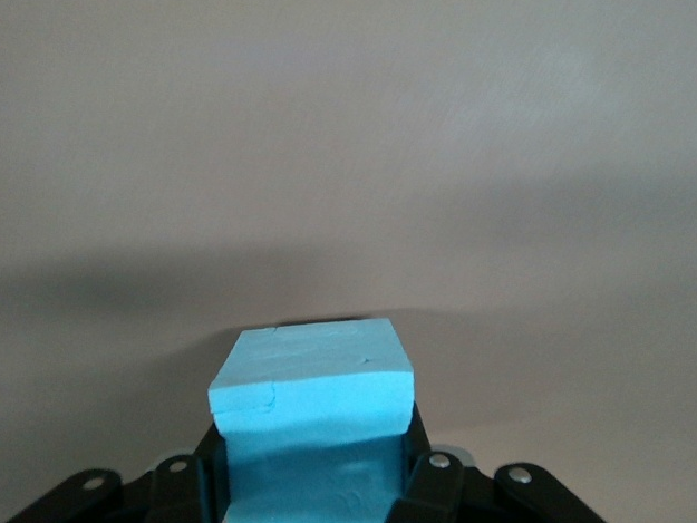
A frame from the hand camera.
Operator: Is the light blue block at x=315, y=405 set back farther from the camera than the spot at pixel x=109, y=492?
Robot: yep
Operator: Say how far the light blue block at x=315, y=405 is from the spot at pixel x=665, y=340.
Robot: roughly 0.19 meters
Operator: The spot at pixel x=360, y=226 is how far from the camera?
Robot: Somewhere near 0.20 meters.
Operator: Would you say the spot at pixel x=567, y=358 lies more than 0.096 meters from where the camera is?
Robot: yep
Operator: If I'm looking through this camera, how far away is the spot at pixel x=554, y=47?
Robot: Roughly 0.19 meters.
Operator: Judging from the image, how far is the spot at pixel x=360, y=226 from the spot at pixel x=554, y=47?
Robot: About 0.11 meters, straight-line.
